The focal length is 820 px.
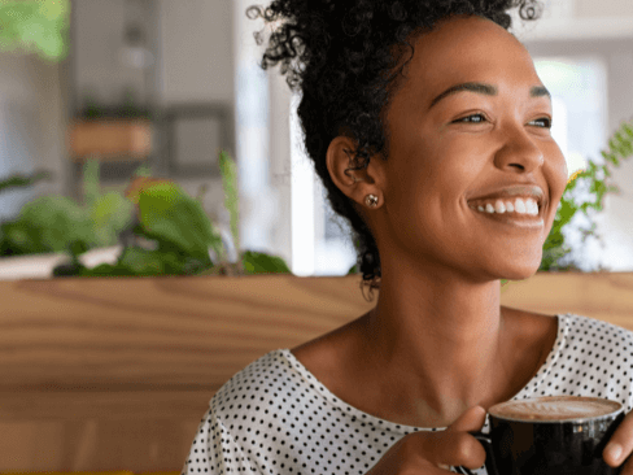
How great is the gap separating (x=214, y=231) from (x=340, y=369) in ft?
2.11

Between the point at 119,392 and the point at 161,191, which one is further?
the point at 161,191

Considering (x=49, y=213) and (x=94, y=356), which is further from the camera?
(x=49, y=213)

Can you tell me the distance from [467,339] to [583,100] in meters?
5.96

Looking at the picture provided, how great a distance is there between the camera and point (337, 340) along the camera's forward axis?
0.96 metres

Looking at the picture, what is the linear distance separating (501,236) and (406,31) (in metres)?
0.25

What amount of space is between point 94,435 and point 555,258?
75 centimetres

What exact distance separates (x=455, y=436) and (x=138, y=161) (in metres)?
5.88

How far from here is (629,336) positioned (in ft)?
2.99

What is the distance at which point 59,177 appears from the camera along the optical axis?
664 cm

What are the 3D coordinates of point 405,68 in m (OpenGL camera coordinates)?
(0.09, 0.18, -0.85)

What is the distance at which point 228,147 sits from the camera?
6.08 meters

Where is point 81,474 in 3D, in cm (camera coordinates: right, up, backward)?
(-30, -30, -106)

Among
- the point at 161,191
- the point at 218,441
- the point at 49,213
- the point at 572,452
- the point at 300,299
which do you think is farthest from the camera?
the point at 49,213

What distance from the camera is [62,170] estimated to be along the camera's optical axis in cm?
660

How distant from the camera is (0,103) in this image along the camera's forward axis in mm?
9007

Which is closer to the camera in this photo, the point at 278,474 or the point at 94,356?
the point at 278,474

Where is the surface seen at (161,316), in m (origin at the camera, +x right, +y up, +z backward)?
(-0.24, -0.12, -1.31)

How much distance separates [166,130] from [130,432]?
522cm

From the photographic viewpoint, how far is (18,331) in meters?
1.36

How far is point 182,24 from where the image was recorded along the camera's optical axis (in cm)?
611

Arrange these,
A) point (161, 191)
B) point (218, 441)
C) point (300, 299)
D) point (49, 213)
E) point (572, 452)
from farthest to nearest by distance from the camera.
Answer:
point (49, 213), point (161, 191), point (300, 299), point (218, 441), point (572, 452)

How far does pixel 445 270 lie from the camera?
848mm
